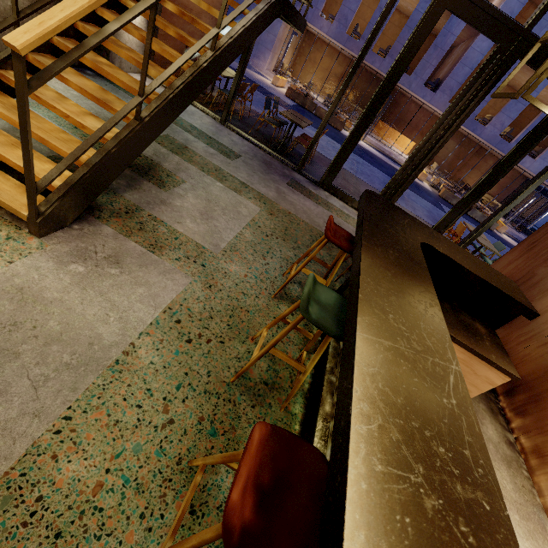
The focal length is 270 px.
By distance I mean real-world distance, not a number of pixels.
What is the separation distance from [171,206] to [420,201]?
13.1 metres

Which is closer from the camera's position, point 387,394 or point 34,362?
point 387,394

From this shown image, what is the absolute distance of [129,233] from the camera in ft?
8.63

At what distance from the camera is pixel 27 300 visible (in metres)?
1.81

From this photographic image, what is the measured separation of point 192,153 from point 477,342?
14.9ft

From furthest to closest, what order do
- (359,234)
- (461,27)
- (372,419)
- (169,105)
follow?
1. (461,27)
2. (169,105)
3. (359,234)
4. (372,419)

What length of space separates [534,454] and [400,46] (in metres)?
22.1

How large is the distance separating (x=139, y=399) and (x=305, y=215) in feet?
12.6

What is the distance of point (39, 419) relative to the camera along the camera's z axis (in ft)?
4.72

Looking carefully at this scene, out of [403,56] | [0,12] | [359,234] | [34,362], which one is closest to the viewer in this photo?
[34,362]

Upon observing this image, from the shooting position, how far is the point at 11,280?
185cm

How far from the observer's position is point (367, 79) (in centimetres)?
2386

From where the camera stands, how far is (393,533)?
69 centimetres

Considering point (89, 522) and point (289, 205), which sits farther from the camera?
point (289, 205)

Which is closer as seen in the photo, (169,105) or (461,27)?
(169,105)

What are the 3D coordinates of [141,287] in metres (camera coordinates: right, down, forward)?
(-1.10, 0.11, 2.28)

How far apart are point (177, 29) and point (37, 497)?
4070 mm

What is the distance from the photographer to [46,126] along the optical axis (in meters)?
2.37

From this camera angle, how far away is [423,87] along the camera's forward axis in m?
17.8

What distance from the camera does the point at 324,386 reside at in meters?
2.15

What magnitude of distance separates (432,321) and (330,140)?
1350cm

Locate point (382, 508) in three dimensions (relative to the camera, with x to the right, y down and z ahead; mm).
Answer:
(284, 615, 719)

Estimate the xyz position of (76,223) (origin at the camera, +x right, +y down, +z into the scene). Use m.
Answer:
(-1.74, -0.44, 2.42)
